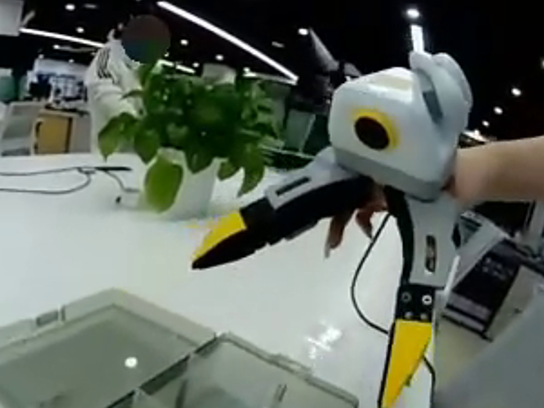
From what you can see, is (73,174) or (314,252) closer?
(314,252)

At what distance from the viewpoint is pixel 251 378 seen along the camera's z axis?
264 millimetres

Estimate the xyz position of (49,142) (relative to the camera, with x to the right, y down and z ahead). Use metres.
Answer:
(-2.361, -0.781, 3.670)

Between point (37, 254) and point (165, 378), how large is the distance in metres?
0.301

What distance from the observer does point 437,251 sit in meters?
0.208

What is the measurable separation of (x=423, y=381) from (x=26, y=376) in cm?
39.3

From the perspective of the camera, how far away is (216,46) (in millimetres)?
5210

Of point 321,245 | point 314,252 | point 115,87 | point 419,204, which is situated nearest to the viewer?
point 419,204

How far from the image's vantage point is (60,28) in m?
4.540

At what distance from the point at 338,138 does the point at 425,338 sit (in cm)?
12.8

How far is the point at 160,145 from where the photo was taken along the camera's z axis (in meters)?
0.656

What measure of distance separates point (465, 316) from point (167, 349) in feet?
10.125

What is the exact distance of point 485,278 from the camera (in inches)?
105.12

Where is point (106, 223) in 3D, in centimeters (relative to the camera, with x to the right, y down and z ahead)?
(-26.9, 2.7, 58.3)

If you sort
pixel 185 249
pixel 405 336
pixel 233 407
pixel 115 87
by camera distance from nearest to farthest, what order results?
pixel 405 336, pixel 233 407, pixel 185 249, pixel 115 87

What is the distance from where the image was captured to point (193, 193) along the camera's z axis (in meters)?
0.718

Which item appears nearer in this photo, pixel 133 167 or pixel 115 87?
pixel 133 167

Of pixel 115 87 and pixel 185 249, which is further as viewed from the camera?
pixel 115 87

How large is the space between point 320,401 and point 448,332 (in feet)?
9.108

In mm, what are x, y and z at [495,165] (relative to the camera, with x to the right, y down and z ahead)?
(162, -35, 242)

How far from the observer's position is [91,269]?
410 millimetres

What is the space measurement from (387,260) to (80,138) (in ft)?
13.060

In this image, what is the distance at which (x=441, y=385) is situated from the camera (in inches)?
14.43
